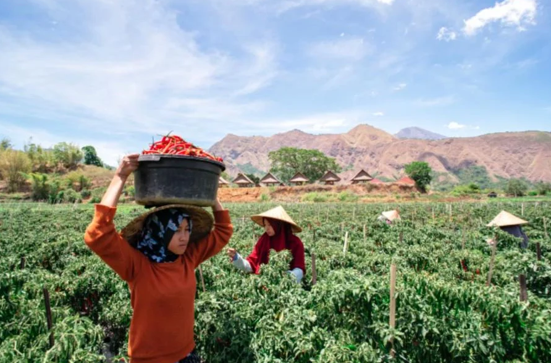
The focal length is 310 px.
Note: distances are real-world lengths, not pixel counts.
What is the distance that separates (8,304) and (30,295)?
1.08 meters

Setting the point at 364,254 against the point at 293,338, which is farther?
the point at 364,254

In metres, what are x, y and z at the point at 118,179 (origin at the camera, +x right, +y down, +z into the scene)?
(-1.11, -0.01, 2.22)

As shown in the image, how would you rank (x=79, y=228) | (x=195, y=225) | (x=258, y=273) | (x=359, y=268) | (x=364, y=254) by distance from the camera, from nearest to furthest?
1. (x=195, y=225)
2. (x=258, y=273)
3. (x=359, y=268)
4. (x=364, y=254)
5. (x=79, y=228)

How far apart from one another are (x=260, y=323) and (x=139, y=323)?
1234 millimetres

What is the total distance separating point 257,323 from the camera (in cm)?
313

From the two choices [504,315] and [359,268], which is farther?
[359,268]

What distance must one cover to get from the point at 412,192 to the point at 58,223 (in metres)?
50.5

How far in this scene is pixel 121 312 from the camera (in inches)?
162

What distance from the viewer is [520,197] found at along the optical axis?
51619 mm

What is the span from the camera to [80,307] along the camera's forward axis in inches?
195

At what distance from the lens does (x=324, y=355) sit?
2653 mm

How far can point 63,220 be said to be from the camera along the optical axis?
18201 mm

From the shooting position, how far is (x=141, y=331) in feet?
7.54

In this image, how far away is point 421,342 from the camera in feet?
10.0

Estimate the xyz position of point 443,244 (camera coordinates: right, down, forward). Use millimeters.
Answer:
(5734, 2149, 10697)

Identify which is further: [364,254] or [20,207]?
[20,207]

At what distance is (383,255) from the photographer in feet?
22.6

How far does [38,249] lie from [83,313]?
4.49 metres

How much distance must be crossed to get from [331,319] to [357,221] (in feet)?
51.9

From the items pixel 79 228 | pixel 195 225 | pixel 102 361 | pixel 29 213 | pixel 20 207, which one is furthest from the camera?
pixel 20 207

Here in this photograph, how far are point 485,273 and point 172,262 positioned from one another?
738 cm

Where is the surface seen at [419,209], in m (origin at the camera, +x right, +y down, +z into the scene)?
(12.01, 2.37, 26.18)
